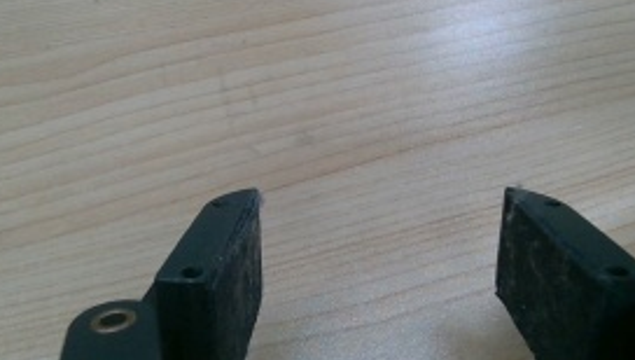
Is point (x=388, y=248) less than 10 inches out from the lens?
yes
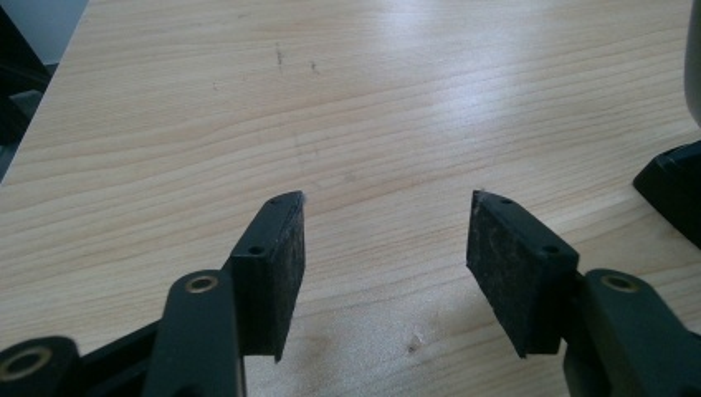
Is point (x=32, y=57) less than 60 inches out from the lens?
yes
